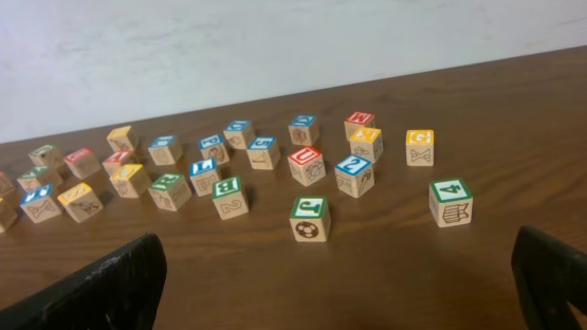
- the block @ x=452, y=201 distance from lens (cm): 30
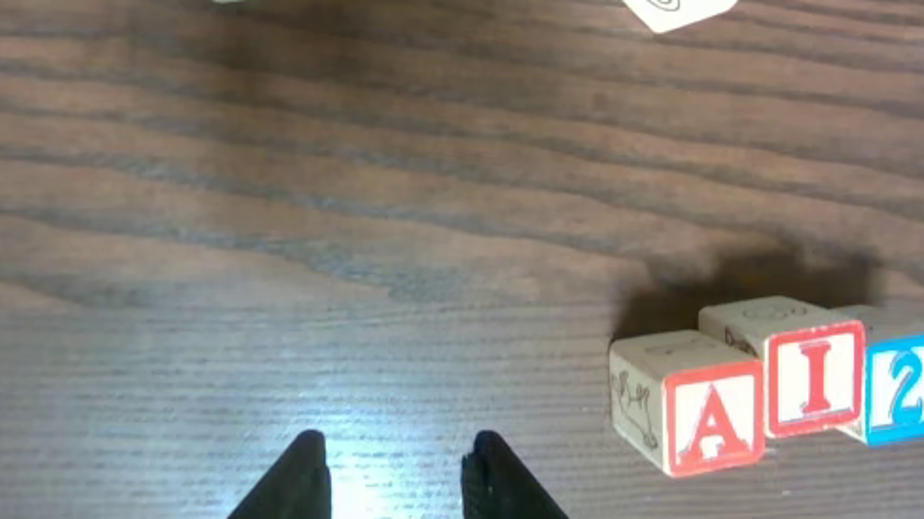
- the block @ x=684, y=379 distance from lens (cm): 16
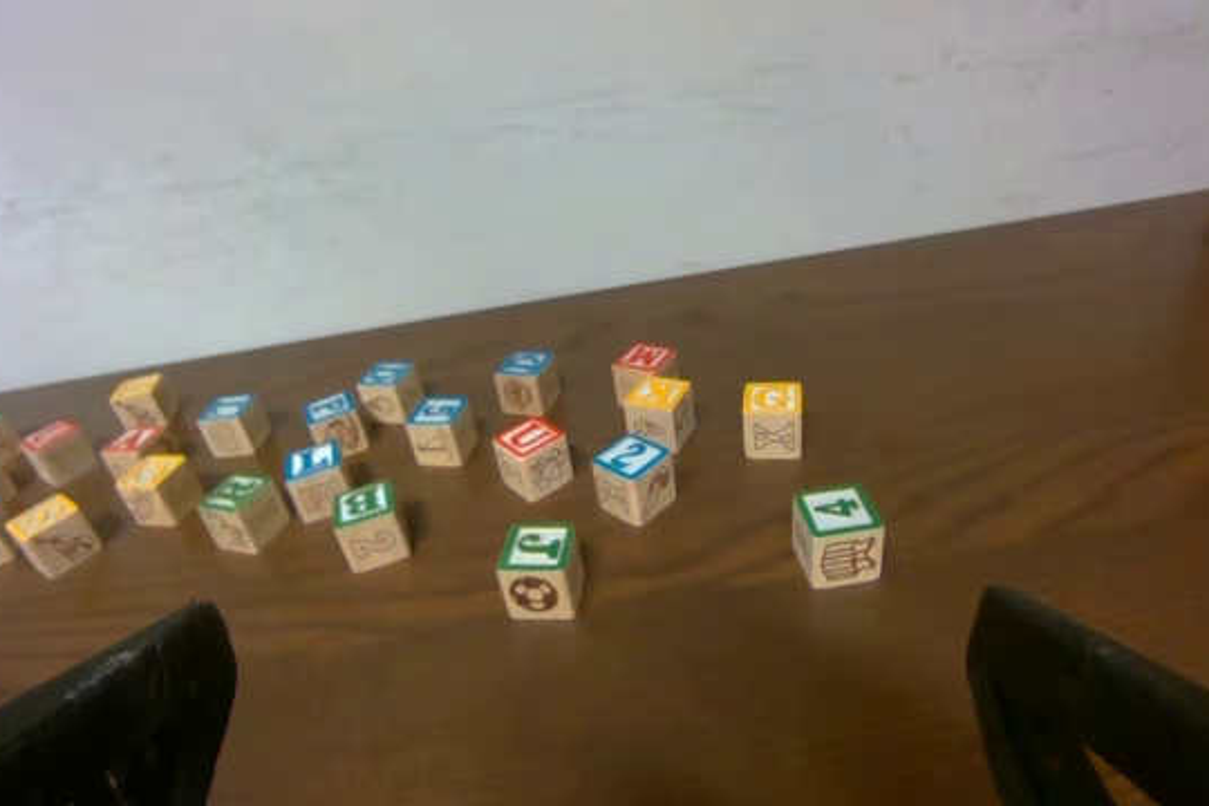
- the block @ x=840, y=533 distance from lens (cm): 30
